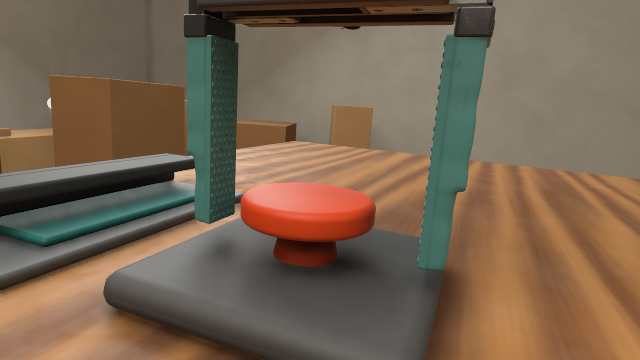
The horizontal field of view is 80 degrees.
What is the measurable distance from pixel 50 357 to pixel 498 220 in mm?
351

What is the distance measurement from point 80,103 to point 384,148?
8.440 ft

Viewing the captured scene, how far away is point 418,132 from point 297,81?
135.4 cm

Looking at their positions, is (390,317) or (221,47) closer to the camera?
(390,317)

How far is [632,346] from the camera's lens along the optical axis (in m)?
0.171

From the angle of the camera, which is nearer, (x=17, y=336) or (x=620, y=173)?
(x=17, y=336)

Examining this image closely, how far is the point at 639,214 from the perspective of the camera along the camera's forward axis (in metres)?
0.429

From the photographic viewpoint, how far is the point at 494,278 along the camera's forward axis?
233 mm

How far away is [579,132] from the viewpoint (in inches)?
122.45

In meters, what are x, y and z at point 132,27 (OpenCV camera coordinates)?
(-2.154, -1.752, 4.377)

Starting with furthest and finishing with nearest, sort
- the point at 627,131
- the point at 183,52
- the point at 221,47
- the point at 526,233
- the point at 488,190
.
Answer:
the point at 183,52 > the point at 627,131 > the point at 488,190 > the point at 526,233 > the point at 221,47

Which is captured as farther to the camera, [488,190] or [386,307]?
[488,190]

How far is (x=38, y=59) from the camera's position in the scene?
350.3 cm

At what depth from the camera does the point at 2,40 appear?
10.575ft

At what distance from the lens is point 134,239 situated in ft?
0.816

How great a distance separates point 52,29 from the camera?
3.580 metres

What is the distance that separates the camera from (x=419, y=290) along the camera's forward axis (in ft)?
0.562

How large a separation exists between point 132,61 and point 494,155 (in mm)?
4049

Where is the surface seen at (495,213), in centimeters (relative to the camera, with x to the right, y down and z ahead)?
(17.9, 3.4, 38.9)

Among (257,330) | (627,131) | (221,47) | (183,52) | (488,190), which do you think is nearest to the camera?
(257,330)

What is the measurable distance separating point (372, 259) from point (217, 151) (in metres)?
0.101

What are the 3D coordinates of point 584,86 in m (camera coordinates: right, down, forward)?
(2.117, -0.748, 3.049)

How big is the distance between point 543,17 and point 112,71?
4260mm
